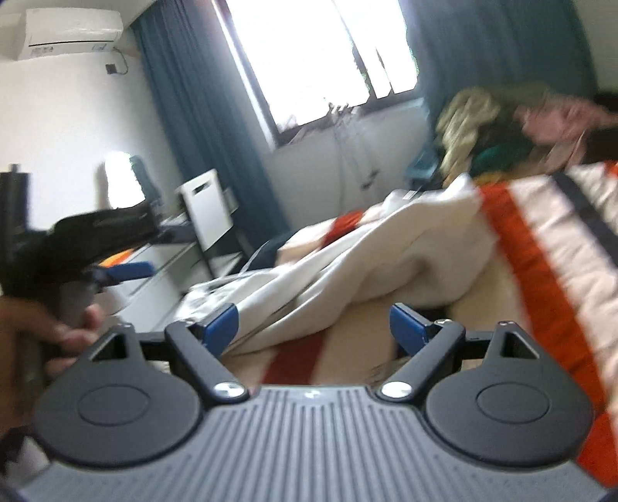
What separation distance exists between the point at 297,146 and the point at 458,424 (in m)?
2.025

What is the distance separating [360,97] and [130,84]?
5.839ft

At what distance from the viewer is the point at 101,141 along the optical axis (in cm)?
143.4

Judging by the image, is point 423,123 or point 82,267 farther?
point 423,123

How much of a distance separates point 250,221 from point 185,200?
0.817 metres

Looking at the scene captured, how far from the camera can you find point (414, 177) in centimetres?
150.7

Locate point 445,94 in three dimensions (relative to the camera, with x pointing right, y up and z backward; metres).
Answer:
(0.765, 0.861, -1.412)

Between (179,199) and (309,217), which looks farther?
(309,217)

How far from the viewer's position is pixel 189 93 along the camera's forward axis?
1804 millimetres

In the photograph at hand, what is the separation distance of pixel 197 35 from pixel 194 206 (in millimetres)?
1396

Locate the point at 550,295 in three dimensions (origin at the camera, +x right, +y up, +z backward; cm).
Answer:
(35.1, -8.0, -31.9)

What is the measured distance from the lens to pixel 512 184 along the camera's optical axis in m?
0.618

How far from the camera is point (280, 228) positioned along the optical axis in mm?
2129

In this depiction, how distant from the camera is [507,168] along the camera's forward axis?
1.094m

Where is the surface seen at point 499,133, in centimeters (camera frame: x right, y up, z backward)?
(90.4, 53.0, -113.2)

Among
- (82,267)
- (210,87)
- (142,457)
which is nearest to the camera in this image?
(142,457)

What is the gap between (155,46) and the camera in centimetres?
166.3

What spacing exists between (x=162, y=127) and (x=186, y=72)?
0.499 metres

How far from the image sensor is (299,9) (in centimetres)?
157.1

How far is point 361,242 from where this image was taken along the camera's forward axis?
17.47 inches

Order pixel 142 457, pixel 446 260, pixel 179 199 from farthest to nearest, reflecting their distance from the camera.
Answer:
pixel 179 199
pixel 446 260
pixel 142 457

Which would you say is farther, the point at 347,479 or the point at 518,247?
the point at 518,247

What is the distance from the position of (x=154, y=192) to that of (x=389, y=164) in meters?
1.600
